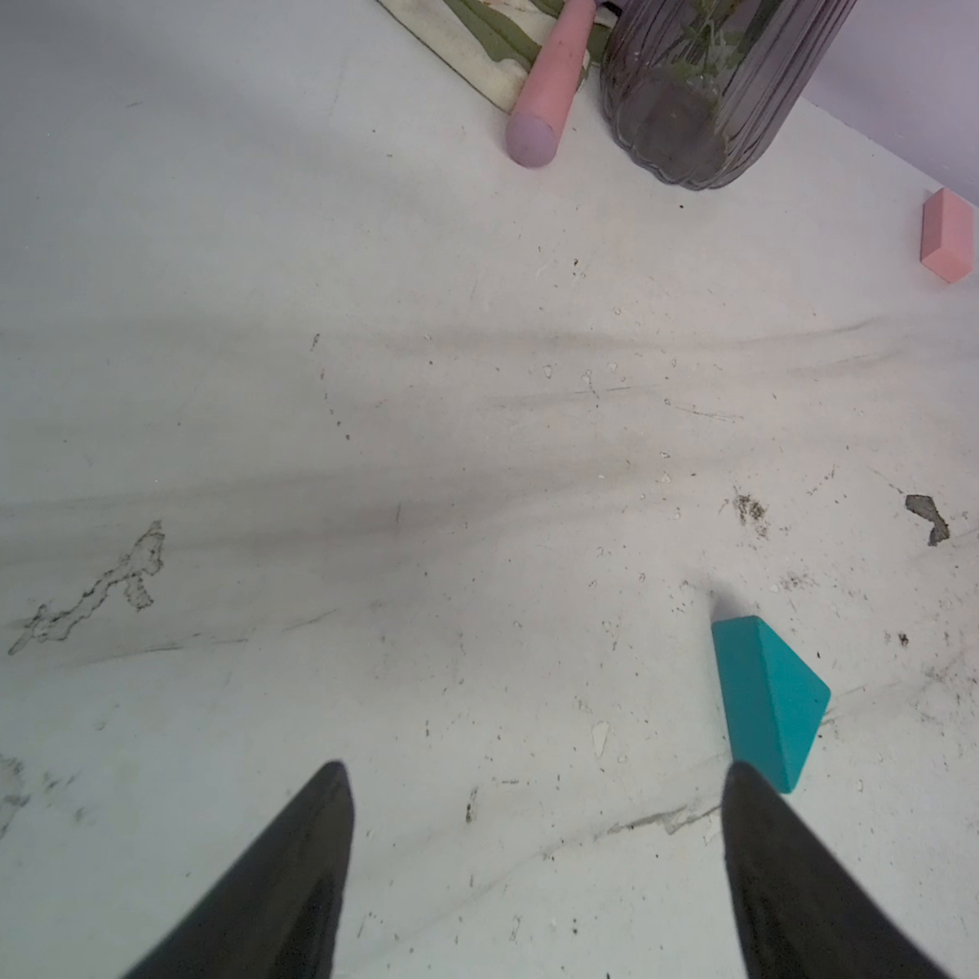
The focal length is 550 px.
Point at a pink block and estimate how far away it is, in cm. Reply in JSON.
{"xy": [945, 212], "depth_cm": 38.0}
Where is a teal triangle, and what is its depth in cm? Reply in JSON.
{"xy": [772, 691], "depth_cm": 20.4}
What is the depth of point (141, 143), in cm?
21.6
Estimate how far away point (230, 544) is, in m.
0.184
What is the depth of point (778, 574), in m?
0.257
